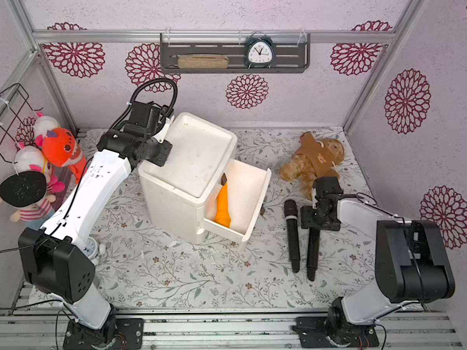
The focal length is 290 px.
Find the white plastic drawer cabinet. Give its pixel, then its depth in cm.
(176, 195), 73.7 cm
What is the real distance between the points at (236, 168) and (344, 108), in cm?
60.2
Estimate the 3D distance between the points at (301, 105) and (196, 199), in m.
0.72
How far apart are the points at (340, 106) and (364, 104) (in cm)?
8.6
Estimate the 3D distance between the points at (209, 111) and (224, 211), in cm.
51.1
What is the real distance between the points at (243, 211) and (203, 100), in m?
0.51
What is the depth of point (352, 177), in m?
1.09
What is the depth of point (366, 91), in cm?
110.6
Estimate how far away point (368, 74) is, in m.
1.08
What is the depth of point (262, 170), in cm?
91.8
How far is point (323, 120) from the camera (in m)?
1.27
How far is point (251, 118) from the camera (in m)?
1.26
